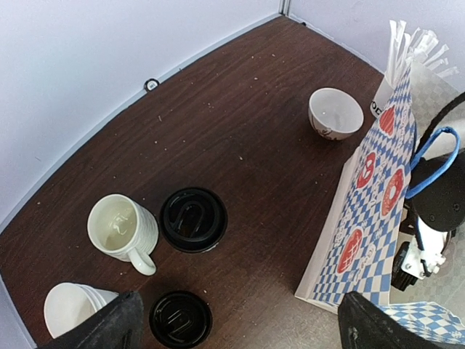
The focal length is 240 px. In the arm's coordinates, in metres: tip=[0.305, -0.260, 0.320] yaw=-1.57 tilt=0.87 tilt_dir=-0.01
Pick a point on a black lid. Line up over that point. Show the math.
Black lid: pixel (179, 320)
Spot straight below the gripper: (237, 294)
Gap right in the image ≈ -0.084 m
Gap up in the image ≈ -0.043 m
Image right, in the arm's axes = (cos(yaw), sin(yaw)) = (cos(-1.57), sin(-1.57)) = (0.001, -1.000)
Image up, in the arm's axes = (-sin(yaw), cos(yaw)) = (1.000, 0.001)
Move = gap right × image right + gap up × image up = -0.084 × (0.001, -1.000) + (-0.043) × (1.000, 0.001) = (-0.043, 0.084) m
New position = tip + move = (0.305, -0.260) + (-0.043, 0.084) = (0.262, -0.176) m
Distance to move = √((-0.043)² + 0.084²) = 0.094 m
Lined up already (within 0.02 m)? 0.094 ≥ 0.02, so no
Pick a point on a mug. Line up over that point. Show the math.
Mug: pixel (121, 228)
Spot straight below the gripper: (237, 294)
Gap right in the image ≈ -0.210 m
Gap up in the image ≈ 0.101 m
Image right, in the arm's axes = (cos(yaw), sin(yaw)) = (cos(-1.57), sin(-1.57)) = (0.001, -1.000)
Image up, in the arm's axes = (-sin(yaw), cos(yaw)) = (1.000, 0.001)
Move = gap right × image right + gap up × image up = -0.210 × (0.001, -1.000) + 0.101 × (1.000, 0.001) = (0.101, 0.210) m
New position = tip + move = (0.305, -0.260) + (0.101, 0.210) = (0.406, -0.050) m
Distance to move = √(0.101² + 0.210²) = 0.233 m
Lined up already (within 0.02 m)? 0.233 ≥ 0.02, so no
